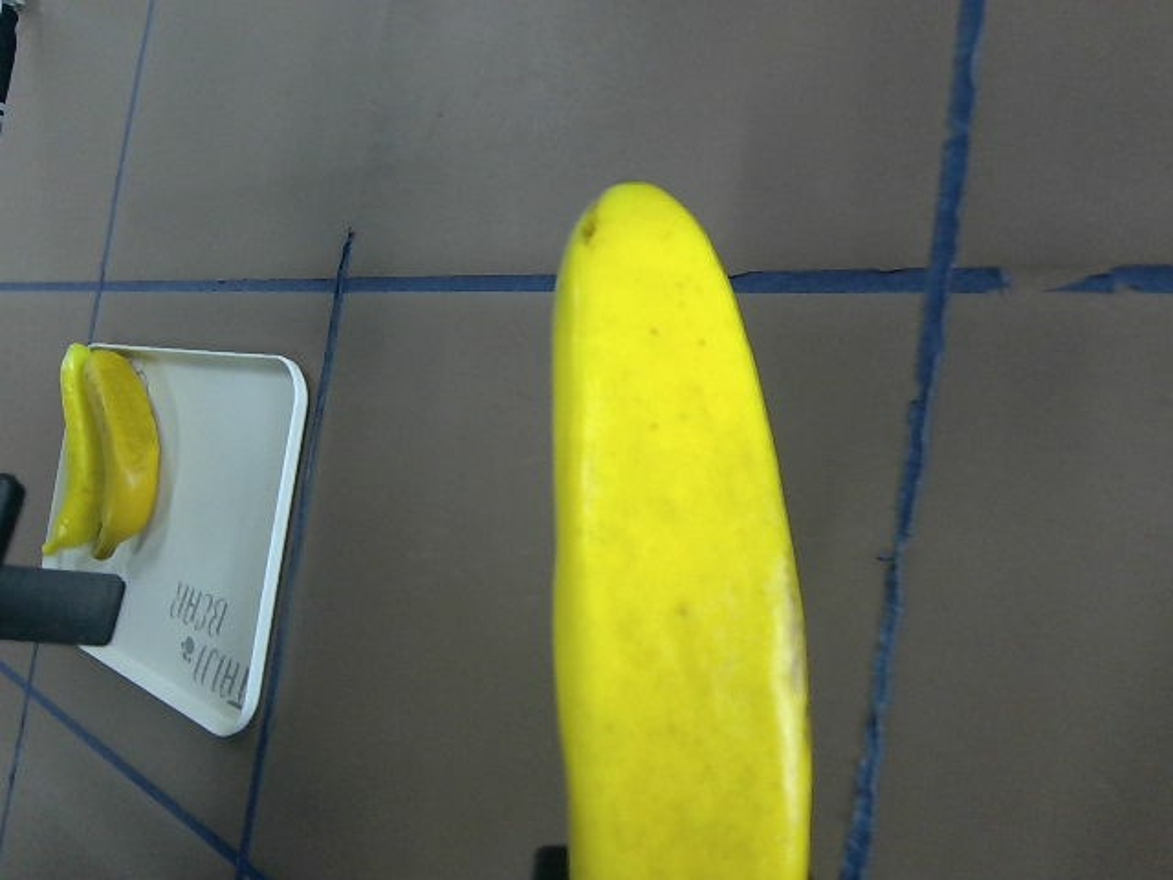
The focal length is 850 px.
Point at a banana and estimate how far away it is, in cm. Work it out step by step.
Position in the image: (679, 605)
Opposite edges: (557, 538), (786, 528)
Apparent size = sqrt((786 - 557)**2 + (538 - 528)**2) = 229 px
Actual size ~ 3.3 cm
Depth = focal length * actual size / apparent size = 850 * 3.3 / 229 = 12.2 cm
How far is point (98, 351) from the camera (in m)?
0.745
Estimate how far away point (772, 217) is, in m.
0.386
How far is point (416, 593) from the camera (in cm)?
50.4
